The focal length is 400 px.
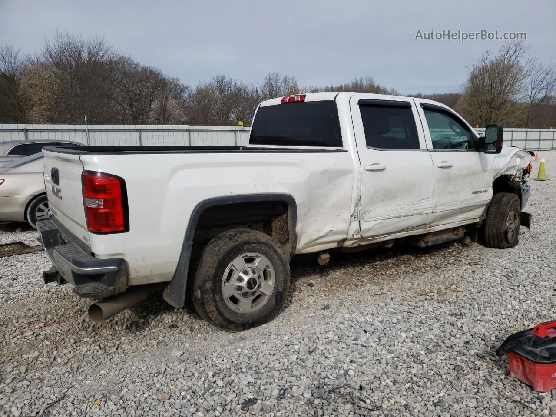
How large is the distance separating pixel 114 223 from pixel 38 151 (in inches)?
319

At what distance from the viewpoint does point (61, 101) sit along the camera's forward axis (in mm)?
29328

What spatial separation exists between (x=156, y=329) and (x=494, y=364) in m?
2.65

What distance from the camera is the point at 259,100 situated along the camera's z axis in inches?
1443

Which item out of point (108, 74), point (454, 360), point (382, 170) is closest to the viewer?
point (454, 360)

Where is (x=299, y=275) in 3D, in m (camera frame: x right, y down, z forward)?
(0.25, 0.78, 4.68)

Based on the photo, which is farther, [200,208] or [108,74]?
[108,74]

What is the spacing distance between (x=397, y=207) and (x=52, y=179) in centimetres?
325

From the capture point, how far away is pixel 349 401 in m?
2.53

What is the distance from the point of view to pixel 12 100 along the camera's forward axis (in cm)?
3048

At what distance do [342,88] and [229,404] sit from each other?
122ft

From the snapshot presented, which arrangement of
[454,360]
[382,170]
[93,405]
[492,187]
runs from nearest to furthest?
[93,405]
[454,360]
[382,170]
[492,187]

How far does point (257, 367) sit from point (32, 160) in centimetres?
650

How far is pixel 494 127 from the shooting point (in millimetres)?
4887

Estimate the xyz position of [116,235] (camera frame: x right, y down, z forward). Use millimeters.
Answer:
(-1078, 181, 2695)

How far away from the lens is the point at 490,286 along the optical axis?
14.3 ft

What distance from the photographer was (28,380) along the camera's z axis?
8.96ft

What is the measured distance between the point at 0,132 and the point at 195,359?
20969 mm

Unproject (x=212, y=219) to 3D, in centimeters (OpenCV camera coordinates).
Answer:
(-54, 9, 331)

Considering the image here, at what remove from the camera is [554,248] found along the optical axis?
5.70 m

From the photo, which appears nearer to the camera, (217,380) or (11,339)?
(217,380)

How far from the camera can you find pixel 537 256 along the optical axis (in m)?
5.35

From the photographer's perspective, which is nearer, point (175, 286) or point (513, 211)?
point (175, 286)
